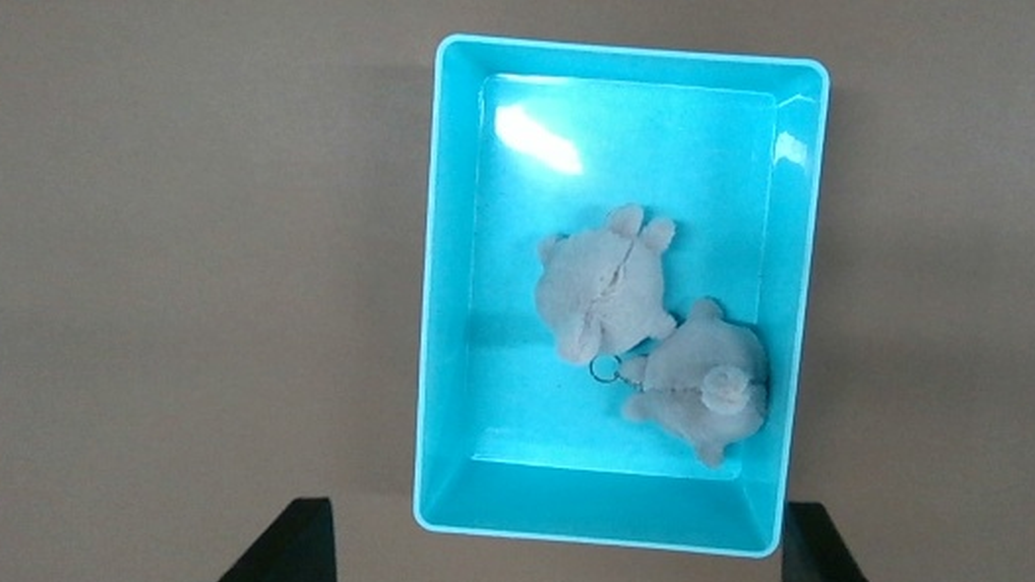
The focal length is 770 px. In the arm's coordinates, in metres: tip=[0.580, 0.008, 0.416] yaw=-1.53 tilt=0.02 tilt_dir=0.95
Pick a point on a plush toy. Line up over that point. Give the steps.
Plush toy: pixel (597, 293)
Where the gripper would land: (602, 309)
Offset right in the image ≈ -0.004 m
Offset up in the image ≈ 0.011 m
Image right, in the arm's axes = (cos(yaw), sin(yaw)) = (cos(-1.53), sin(-1.53)) = (0.041, -0.999)
Image up, in the arm's axes = (-sin(yaw), cos(yaw)) = (0.999, 0.041)
Move = offset right * image right + offset up * image up = -0.004 * (0.041, -0.999) + 0.011 * (0.999, 0.041) = (0.011, 0.004) m
New position = tip + move = (0.580, 0.008) + (0.011, 0.004) = (0.591, 0.012) m
Length of the move = sqrt(0.011^2 + 0.004^2) = 0.012 m
Lined up before the move (within 0.02 m)? 0.012 < 0.02, so yes
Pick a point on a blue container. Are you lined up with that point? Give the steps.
Blue container: pixel (553, 132)
Where the gripper would land: (602, 309)
Offset right in the image ≈ -0.035 m
Offset up in the image ≈ 0.127 m
Image right, in the arm's axes = (cos(yaw), sin(yaw)) = (cos(-1.53), sin(-1.53)) = (0.041, -0.999)
Image up, in the arm's axes = (-sin(yaw), cos(yaw)) = (0.999, 0.041)
Move = offset right * image right + offset up * image up = -0.035 * (0.041, -0.999) + 0.127 * (0.999, 0.041) = (0.125, 0.040) m
New position = tip + move = (0.580, 0.008) + (0.125, 0.040) = (0.705, 0.048) m
Length of the move = sqrt(0.125^2 + 0.040^2) = 0.131 m
Lined up (within 0.02 m)? 0.131 >= 0.02, so no
